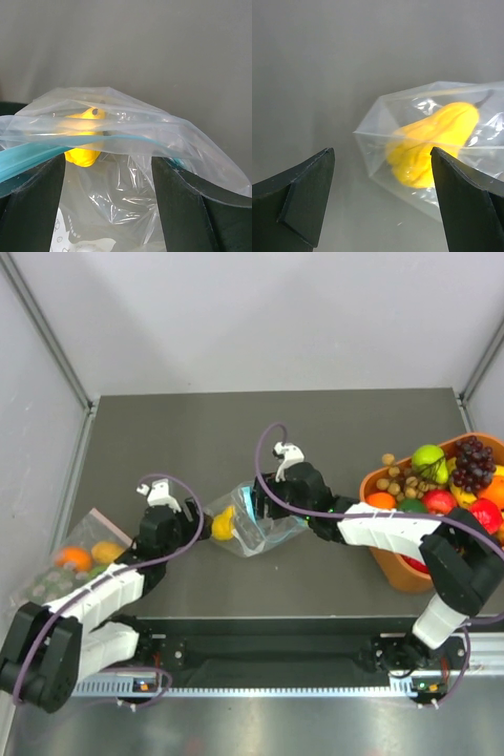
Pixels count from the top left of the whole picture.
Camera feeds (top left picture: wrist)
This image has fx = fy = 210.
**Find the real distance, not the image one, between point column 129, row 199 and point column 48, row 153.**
0.155 m

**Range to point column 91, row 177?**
0.270 m

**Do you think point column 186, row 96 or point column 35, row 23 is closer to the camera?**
Point column 186, row 96

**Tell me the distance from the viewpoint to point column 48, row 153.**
0.115 m

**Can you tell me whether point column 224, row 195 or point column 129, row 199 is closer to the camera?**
Point column 224, row 195

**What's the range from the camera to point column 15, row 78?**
0.366 m

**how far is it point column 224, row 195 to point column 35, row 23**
0.406 m

